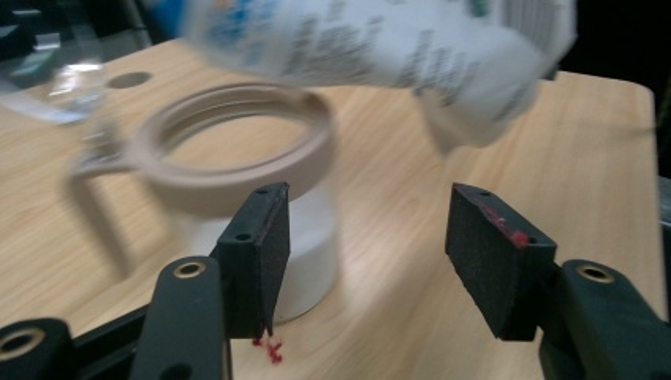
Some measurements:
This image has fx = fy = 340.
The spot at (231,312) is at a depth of 7.4 cm.
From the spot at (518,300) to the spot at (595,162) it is 24.4 cm.
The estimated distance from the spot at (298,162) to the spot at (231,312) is 5.6 cm.
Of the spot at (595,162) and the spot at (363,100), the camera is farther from the spot at (363,100).
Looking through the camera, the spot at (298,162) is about 11.6 cm away.
